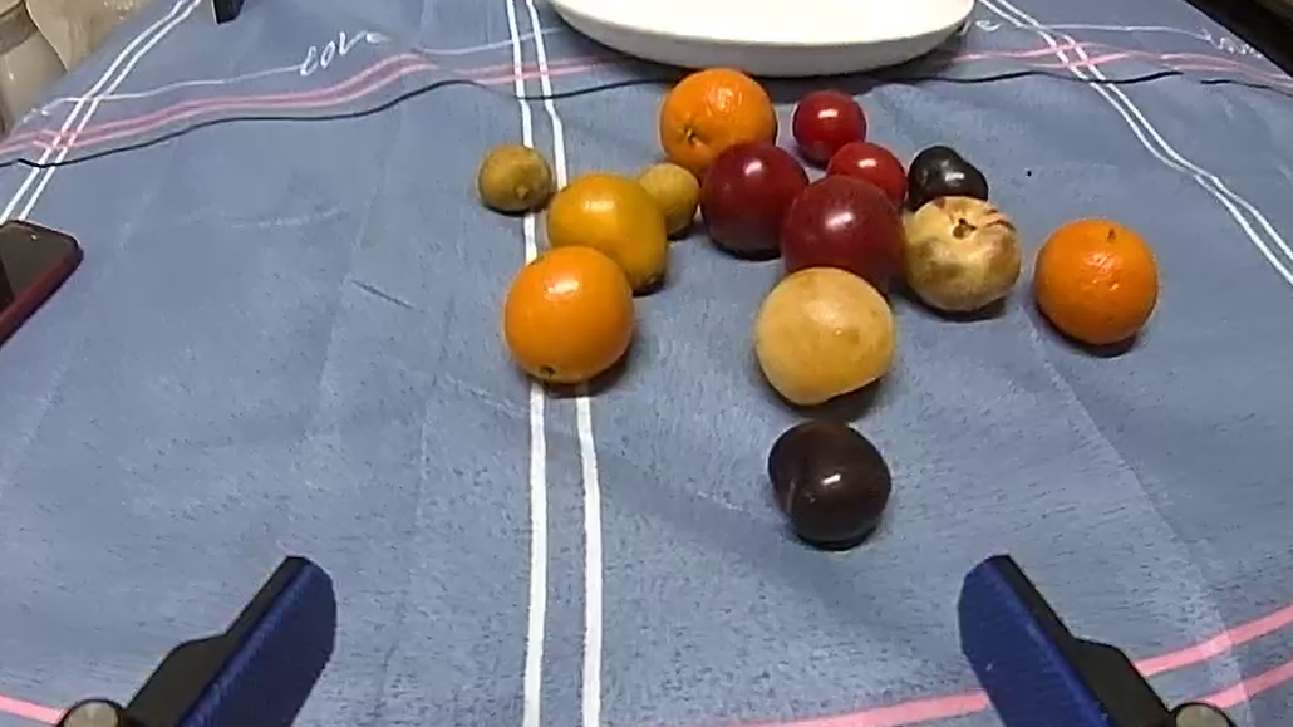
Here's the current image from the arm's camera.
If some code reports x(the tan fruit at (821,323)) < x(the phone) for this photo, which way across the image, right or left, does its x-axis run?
Left.
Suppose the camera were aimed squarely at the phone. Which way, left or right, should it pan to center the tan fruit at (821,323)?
Right.
